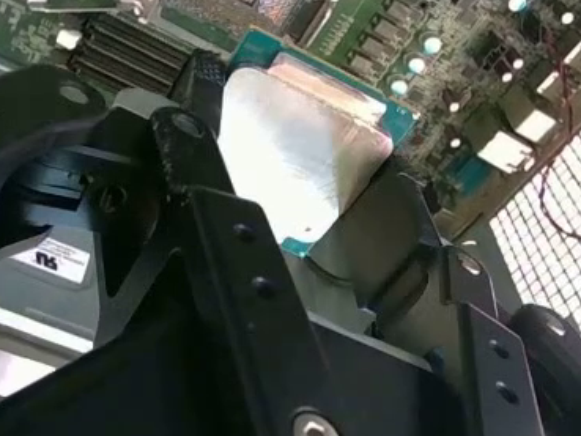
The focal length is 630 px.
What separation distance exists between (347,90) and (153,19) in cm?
17.9

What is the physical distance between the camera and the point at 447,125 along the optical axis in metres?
0.329

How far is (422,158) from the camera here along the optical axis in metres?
0.343

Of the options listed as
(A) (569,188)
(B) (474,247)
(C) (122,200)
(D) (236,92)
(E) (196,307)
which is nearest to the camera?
(E) (196,307)

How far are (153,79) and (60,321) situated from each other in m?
0.142

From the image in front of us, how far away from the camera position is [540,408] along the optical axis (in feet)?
0.362

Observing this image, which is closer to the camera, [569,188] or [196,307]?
[196,307]

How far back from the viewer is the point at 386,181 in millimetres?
145

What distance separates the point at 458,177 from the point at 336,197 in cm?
20.8

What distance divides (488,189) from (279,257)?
268 millimetres

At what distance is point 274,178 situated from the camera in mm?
148

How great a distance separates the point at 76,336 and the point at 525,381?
0.155 metres

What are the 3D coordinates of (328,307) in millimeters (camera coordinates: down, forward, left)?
(42, 303, -17)

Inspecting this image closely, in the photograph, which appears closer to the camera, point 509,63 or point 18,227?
point 18,227

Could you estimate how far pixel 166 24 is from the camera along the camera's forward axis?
0.942ft

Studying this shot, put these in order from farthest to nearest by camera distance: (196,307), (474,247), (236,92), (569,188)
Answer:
(474,247) → (569,188) → (236,92) → (196,307)

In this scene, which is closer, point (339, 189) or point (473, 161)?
point (339, 189)

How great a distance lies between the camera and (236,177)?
5.77 inches

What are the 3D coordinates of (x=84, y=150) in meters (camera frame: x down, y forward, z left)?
(-0.011, 0.098, 0.033)

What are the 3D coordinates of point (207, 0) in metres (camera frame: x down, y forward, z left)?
(-0.100, 0.279, 0.038)

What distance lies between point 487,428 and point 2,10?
0.286m

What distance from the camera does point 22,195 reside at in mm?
98

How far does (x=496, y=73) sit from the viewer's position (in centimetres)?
30.7
